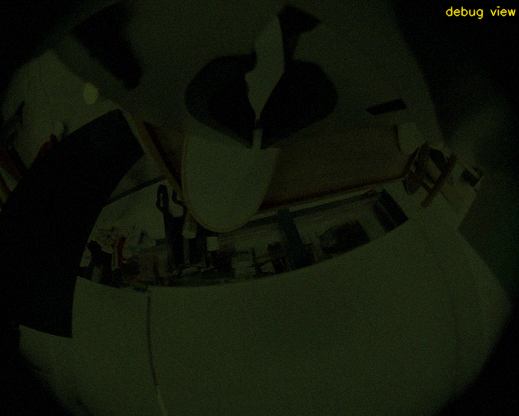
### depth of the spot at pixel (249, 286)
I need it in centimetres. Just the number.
47.3

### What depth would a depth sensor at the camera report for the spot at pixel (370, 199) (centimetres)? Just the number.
80.8

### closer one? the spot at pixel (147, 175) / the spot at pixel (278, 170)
spot at pixel (278, 170)

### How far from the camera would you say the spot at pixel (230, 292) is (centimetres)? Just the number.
46.2

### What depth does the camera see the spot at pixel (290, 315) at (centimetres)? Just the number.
37.9

